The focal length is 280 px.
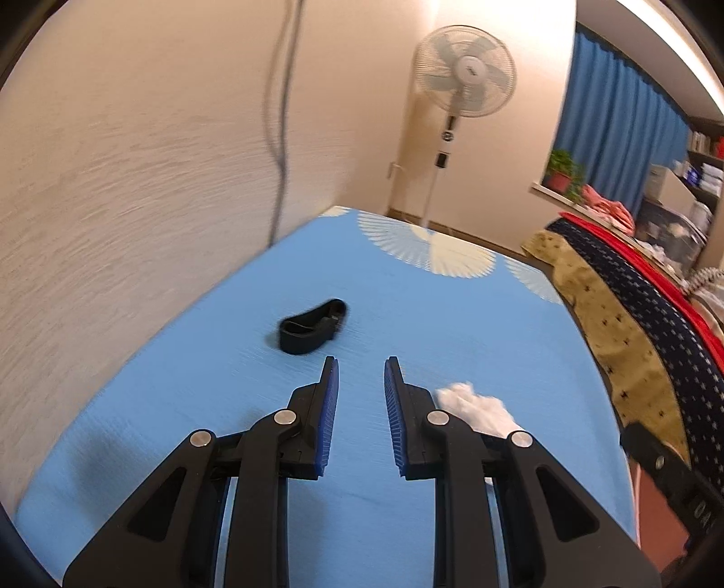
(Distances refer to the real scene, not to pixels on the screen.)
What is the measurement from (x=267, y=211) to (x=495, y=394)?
12.33 inches

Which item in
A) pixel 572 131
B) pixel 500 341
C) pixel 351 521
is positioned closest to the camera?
pixel 351 521

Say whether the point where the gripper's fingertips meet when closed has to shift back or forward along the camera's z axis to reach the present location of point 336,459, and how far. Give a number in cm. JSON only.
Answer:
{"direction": "forward", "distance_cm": 2.2}

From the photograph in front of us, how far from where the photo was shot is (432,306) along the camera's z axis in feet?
1.054

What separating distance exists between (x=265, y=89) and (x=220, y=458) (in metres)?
0.286

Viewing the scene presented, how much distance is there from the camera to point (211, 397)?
162 mm

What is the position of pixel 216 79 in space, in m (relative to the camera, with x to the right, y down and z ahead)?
(-0.111, -0.164, 0.142)

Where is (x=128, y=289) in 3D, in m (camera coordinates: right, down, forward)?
(-0.162, -0.004, 0.142)

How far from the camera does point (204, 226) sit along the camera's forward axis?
0.210m

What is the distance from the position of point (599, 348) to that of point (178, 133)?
81.0cm

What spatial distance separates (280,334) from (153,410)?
11.6cm

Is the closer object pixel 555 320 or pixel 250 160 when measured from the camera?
pixel 250 160

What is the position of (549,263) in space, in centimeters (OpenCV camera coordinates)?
(67.9, -11.7, 84.8)

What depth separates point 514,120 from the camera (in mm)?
1073

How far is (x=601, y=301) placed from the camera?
52.4 cm

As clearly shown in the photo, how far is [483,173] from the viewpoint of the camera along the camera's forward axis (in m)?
1.275

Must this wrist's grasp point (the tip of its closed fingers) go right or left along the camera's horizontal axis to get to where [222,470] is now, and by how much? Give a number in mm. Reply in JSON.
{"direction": "left", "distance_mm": 40}

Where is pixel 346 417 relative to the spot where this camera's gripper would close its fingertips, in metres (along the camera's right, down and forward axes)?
(-0.011, 0.050, 0.051)

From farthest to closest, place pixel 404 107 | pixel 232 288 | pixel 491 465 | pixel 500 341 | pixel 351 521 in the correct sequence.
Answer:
pixel 404 107 → pixel 500 341 → pixel 232 288 → pixel 351 521 → pixel 491 465

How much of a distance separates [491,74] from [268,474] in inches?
51.51

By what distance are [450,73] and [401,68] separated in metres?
0.303

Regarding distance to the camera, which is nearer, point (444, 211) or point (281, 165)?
point (281, 165)

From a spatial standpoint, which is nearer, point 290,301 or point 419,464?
point 419,464

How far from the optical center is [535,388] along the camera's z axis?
23.4cm

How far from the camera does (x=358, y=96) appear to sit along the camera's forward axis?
1.429 ft

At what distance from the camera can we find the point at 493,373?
24.4cm

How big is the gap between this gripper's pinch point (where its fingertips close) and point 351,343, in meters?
0.114
